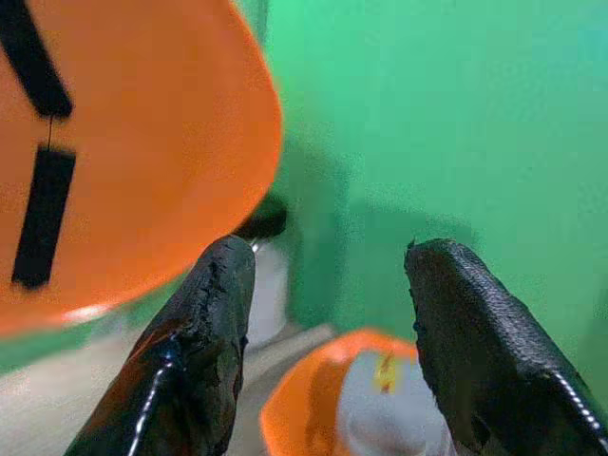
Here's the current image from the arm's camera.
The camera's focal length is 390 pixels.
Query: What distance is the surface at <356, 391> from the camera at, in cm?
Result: 29.9 cm, roughly.
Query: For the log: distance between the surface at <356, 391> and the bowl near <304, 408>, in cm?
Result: Roughly 6.0 cm.
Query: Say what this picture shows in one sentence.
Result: A close-up view past two dark gripper fingers shows orange objects, one of them with a pale item in it, against a green surface.
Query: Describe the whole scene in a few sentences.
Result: Two dark, glossy gripper fingers reach in from the bottom of the view towards a plain green surface. A large orange rounded object with black strips on it fills the upper left, and a smaller orange item holding something pale grey or white sits near the bottom between the fingers. Much of the picture is blurry, with a pale area at the lower left.
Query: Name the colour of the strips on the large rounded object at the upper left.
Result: The strips are black.
